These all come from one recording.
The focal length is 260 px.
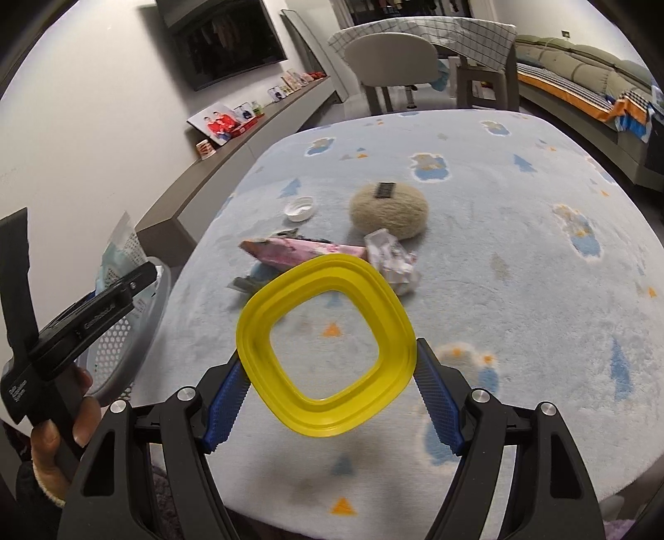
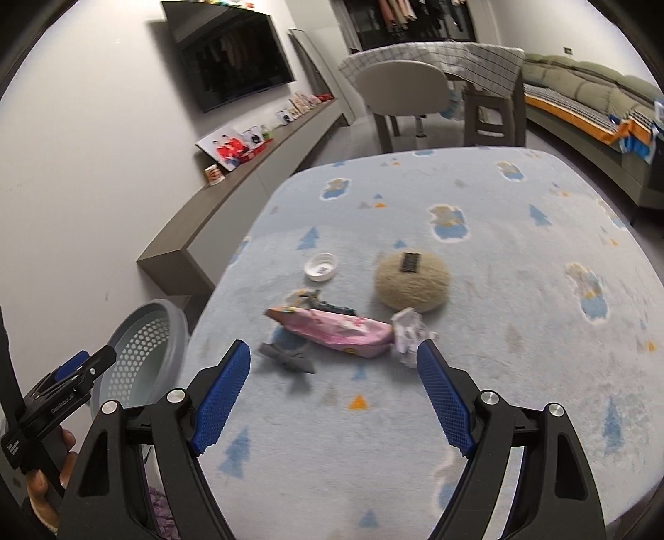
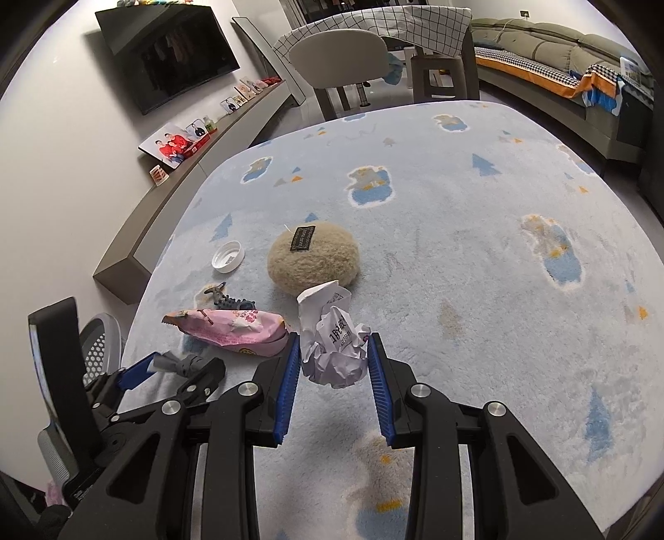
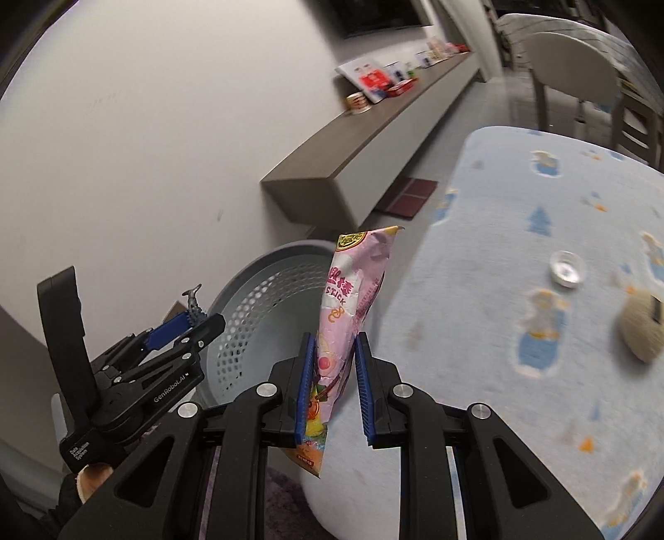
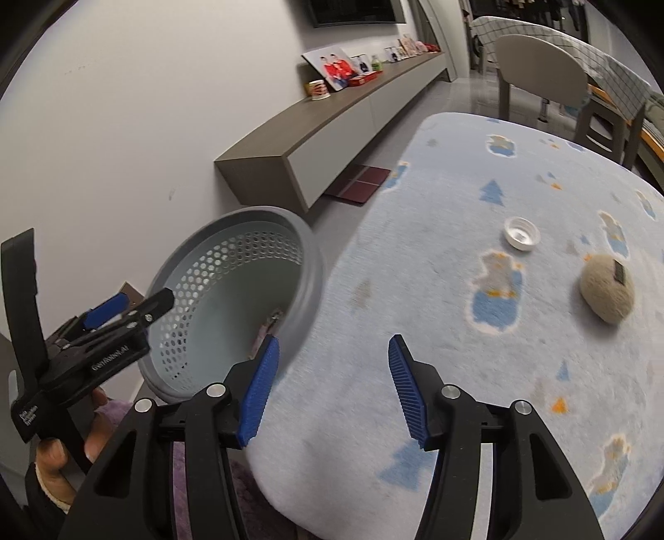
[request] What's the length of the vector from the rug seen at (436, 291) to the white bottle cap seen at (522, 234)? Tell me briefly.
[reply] Roughly 127 millimetres.
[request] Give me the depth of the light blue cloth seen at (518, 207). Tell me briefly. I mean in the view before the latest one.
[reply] 252 millimetres.
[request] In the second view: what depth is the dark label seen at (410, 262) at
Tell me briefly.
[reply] Somewhere near 232 millimetres.
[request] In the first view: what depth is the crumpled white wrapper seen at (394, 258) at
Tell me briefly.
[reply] Maybe 186 millimetres.
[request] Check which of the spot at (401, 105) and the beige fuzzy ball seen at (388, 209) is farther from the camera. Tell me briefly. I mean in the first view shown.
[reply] The spot at (401, 105) is further away.
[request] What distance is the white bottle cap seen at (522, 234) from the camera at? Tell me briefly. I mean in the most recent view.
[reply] About 214 millimetres.
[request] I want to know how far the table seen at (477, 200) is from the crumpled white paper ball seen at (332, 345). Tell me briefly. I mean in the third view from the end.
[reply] 214 millimetres or so.
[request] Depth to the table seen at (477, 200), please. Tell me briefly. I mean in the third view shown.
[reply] Somewhere near 220 millimetres.
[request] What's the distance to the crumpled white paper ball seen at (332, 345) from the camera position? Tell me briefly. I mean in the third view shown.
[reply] Maybe 114 millimetres.
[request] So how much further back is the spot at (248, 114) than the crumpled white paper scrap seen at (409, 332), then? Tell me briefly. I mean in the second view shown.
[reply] The spot at (248, 114) is 1163 millimetres farther back.
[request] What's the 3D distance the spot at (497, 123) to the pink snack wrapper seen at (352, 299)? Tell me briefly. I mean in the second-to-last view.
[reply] Roughly 1802 millimetres.
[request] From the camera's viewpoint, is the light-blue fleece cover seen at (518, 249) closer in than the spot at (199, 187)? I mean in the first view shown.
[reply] Yes
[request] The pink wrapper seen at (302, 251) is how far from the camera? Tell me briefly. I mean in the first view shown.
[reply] The depth is 224 millimetres.
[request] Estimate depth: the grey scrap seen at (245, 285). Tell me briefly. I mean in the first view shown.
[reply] I'd say 232 millimetres.
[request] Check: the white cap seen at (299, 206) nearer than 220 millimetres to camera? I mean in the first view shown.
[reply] No
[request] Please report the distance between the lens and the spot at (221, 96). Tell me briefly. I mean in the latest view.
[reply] 616 millimetres, roughly.
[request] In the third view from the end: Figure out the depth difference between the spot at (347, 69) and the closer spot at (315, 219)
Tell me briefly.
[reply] I'd say 381 millimetres.
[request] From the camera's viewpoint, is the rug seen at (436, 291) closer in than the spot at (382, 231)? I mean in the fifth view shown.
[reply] Yes
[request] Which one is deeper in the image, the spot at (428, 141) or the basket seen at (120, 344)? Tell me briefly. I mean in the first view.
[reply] The spot at (428, 141), I'd say.
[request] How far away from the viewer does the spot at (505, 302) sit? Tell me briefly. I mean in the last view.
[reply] 185 millimetres or so.
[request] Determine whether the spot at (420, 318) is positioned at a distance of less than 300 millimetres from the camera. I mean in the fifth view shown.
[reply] Yes
